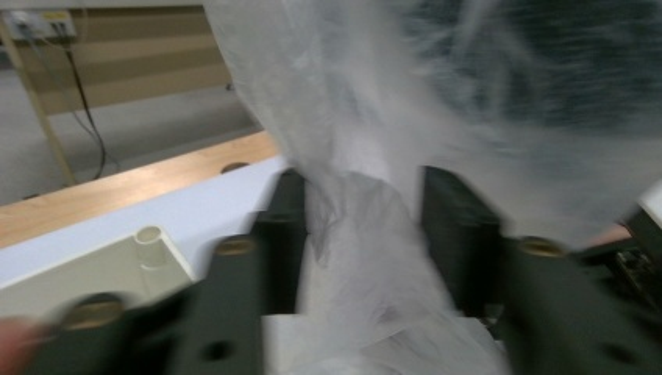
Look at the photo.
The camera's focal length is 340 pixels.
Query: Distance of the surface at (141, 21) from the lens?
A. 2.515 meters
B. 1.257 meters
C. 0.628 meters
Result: B. 1.257 meters
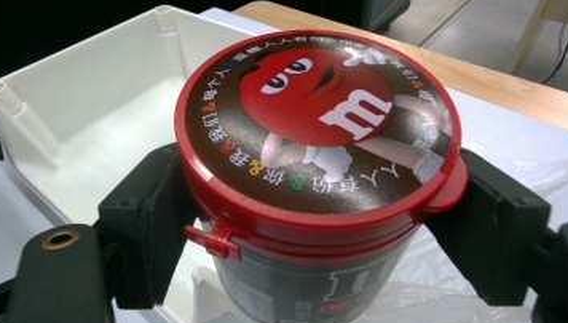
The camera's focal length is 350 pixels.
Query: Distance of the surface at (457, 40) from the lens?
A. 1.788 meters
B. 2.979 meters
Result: A. 1.788 meters
